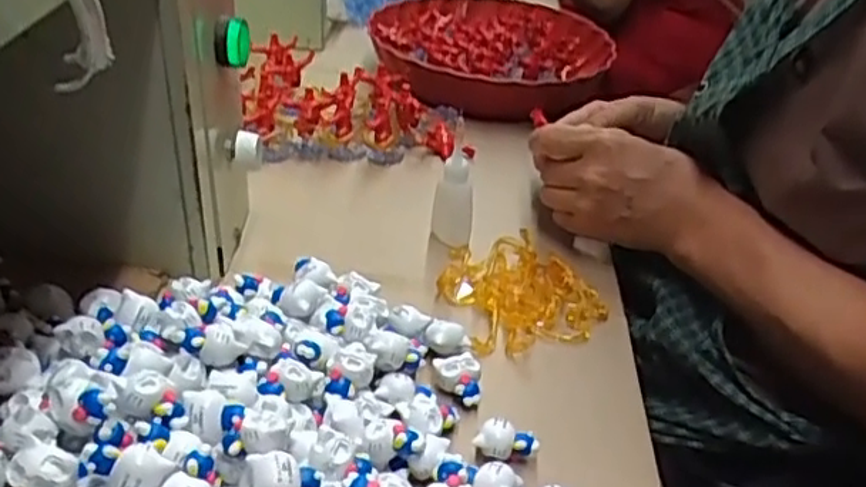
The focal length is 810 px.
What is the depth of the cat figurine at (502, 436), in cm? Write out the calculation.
Opposite edges: (472, 443), (539, 443)
Actual size ≈ 3.6 cm
Apparent size = 539 - 472 = 67 px
Distance from the camera = focal length · actual size / apparent size = 810 · 3.6 / 67 = 43.5 cm
